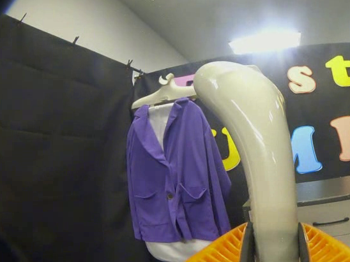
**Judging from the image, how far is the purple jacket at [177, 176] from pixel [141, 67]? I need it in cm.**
Roughly 212.1 centimeters

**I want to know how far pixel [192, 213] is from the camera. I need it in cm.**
Roughly 65.3 centimeters

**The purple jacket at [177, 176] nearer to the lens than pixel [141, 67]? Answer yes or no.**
Yes

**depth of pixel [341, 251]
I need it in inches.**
Roughly 2.4 inches

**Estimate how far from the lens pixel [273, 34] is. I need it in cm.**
Roughly 261.1 centimeters

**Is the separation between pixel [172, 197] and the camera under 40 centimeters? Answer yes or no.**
No

